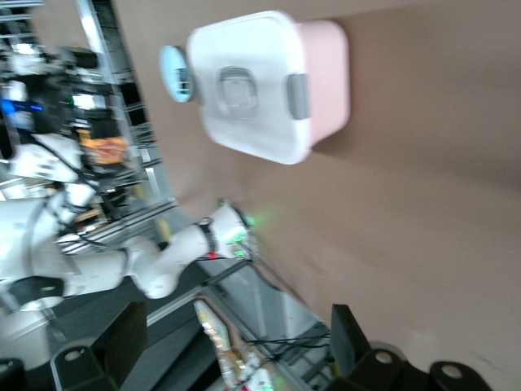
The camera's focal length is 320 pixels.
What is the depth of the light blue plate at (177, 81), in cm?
99.8
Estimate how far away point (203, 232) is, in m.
1.080
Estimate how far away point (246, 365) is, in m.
1.701
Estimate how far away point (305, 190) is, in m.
0.773
